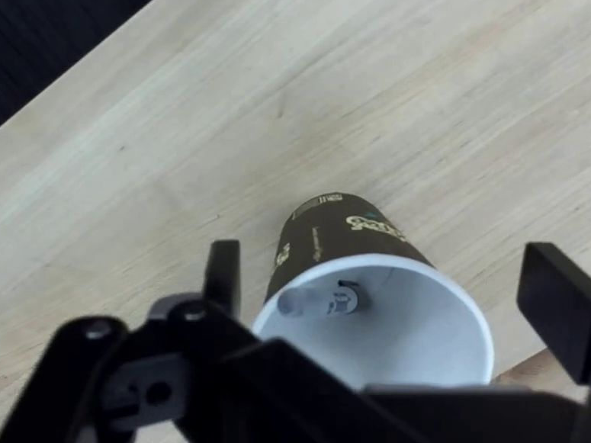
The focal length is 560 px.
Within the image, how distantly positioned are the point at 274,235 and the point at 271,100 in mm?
72

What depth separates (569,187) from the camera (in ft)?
0.97

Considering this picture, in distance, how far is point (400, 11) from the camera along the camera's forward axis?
0.26 meters

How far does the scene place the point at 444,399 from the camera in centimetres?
9.6

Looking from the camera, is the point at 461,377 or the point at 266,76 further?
the point at 266,76

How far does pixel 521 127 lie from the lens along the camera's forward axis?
0.931 ft

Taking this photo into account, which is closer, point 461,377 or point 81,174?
point 461,377

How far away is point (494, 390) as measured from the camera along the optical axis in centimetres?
9.9

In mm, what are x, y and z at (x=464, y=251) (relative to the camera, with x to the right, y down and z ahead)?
(92, 16, 307)

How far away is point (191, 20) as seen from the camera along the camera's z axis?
0.26 metres

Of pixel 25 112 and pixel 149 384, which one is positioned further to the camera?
pixel 25 112

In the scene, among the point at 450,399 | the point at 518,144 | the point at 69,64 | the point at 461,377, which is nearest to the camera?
the point at 450,399

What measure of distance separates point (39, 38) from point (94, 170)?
957 millimetres

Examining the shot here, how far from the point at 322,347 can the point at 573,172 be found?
0.16m

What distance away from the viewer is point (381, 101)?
0.28 meters

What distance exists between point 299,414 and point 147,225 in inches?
8.90

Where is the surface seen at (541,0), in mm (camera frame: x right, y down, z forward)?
(114, -103, 262)

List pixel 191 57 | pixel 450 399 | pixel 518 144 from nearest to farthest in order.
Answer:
pixel 450 399, pixel 191 57, pixel 518 144

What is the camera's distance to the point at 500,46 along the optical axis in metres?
0.27

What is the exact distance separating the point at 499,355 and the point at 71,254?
0.25 meters

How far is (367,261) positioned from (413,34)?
132 mm

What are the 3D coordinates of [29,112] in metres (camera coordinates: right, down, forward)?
(-0.130, -0.054, 0.269)

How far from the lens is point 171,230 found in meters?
0.29
